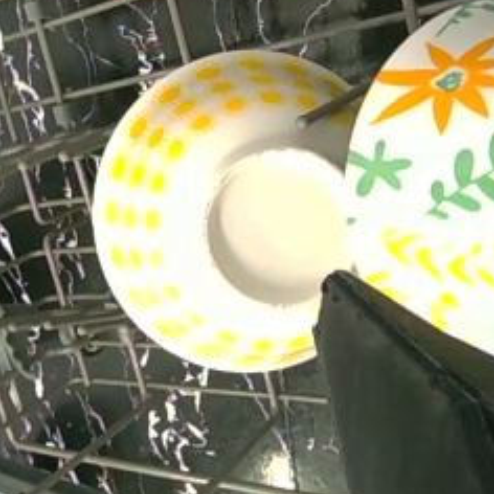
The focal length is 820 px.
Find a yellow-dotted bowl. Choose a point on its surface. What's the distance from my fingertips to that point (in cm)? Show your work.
Where the fingertips would meet: at (128, 285), depth ≈ 14.9 cm
Yellow-dotted bowl: at (220, 201), depth ≈ 26.3 cm
Ahead = object depth - fingertip depth = 26.3 - 14.9 = 11.4 cm
Right of the fingertips ≈ 2.8 cm
Down from the fingertips ≈ -1.2 cm
Straight-line distance = √(ahead² + right² + down²) = √(11.4² + 2.8² + (-1.2)²) = 11.8 cm
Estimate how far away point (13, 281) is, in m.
0.58
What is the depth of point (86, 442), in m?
0.59
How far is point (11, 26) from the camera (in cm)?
50.5
